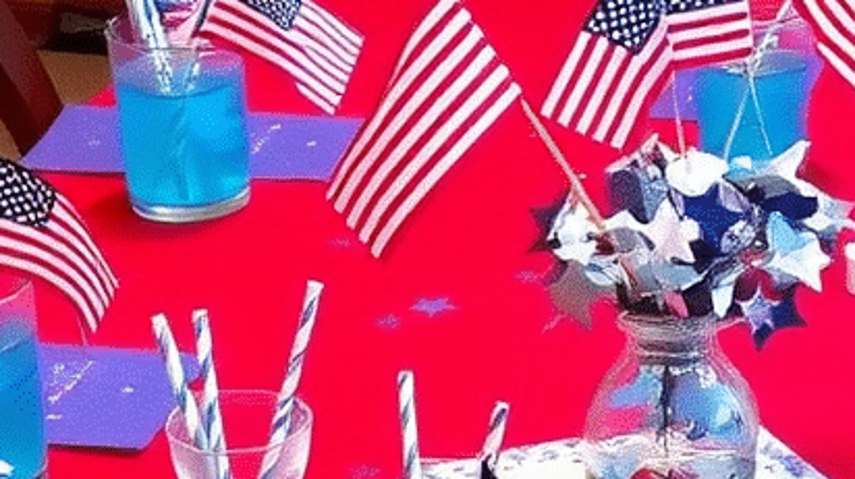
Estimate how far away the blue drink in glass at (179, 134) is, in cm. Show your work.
Edges: (161, 27), (183, 224)
Real span ≈ 13.3 cm
Span in pixels = √((183 - 161)² + (224 - 27)²) = 198 px
Focal length ≈ 2660 px
Distance = focal length × real span / span in pixels = 2660 × 13.3 / 198 = 178.7 cm
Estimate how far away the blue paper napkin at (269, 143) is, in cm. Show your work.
Edges: (41, 137), (346, 150)
Real span ≈ 22.0 cm
Span in pixels = √((346 - 41)² + (150 - 137)²) = 305 px
Distance = focal length × real span / span in pixels = 2660 × 22.0 / 305 = 191.9 cm
